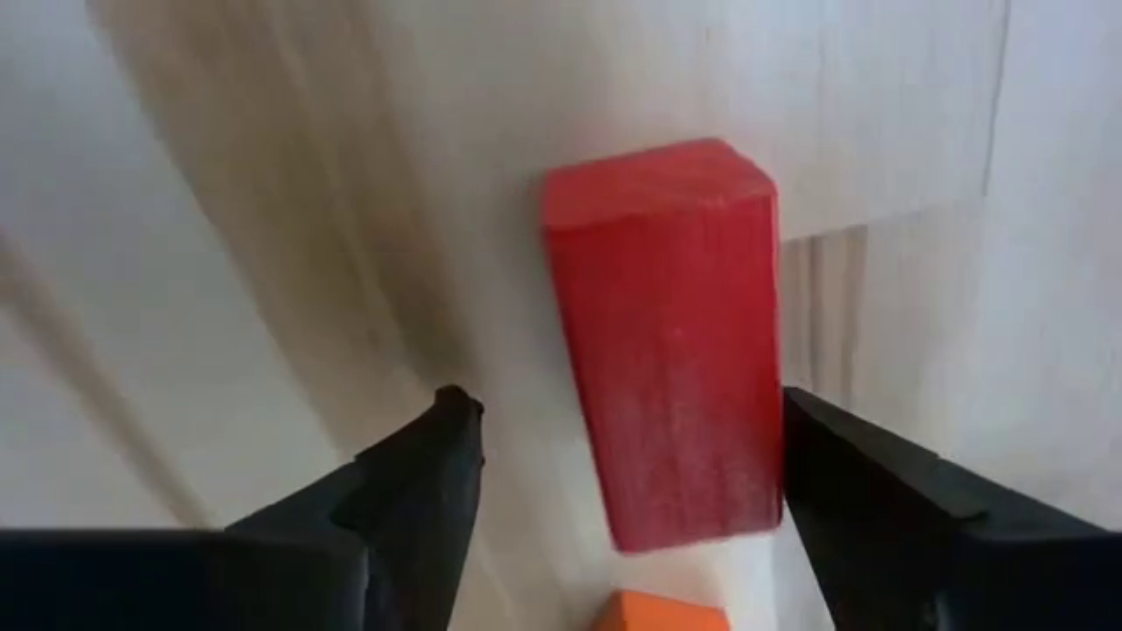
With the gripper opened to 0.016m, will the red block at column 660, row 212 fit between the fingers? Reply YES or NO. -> NO.
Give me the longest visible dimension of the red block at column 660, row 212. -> 0.064m.
